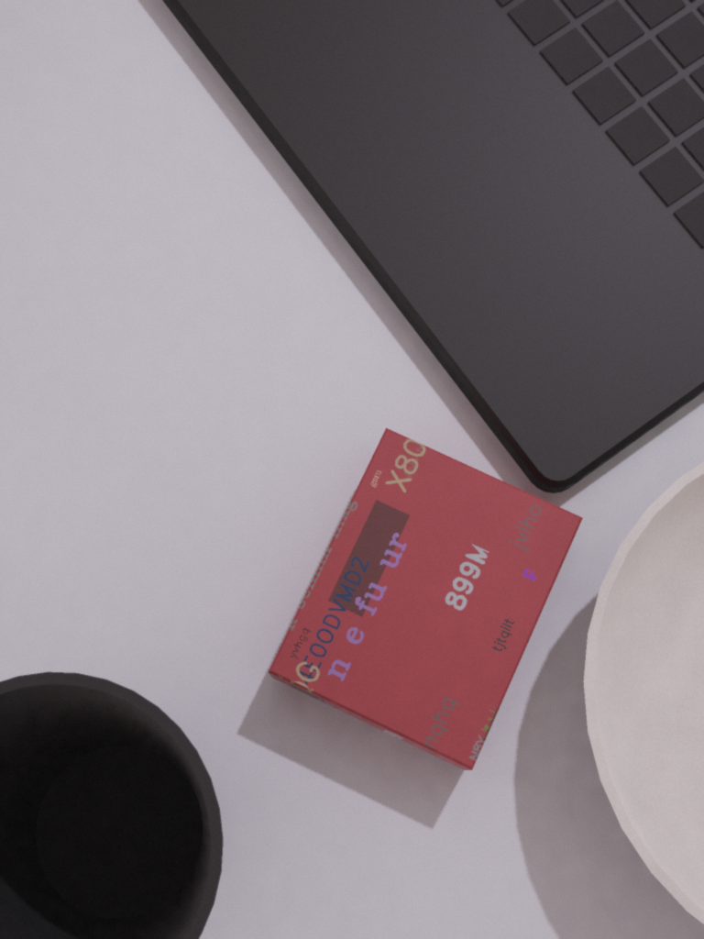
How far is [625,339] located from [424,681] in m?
0.136

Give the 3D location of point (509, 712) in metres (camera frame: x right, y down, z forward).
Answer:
(0.051, 0.079, 0.419)

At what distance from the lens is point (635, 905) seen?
405 mm

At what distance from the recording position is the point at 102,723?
0.371 meters

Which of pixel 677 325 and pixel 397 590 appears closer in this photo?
pixel 397 590

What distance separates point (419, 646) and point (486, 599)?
0.084 ft

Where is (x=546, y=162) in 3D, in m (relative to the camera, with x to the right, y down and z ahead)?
(0.068, -0.107, 0.450)

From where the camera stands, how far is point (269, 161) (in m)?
0.463

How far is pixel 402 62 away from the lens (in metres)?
0.459

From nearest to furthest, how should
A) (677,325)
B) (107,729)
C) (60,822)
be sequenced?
(107,729) < (60,822) < (677,325)

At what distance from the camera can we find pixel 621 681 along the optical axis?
400 millimetres

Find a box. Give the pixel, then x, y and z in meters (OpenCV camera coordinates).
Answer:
(426, 599), at (0.023, 0.040, 0.400)

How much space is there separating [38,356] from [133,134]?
0.089 meters

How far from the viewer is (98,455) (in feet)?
1.435

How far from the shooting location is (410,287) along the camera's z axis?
439 millimetres

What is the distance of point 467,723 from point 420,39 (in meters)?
0.241

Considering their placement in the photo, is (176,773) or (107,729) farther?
(176,773)

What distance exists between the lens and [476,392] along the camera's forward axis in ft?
1.416
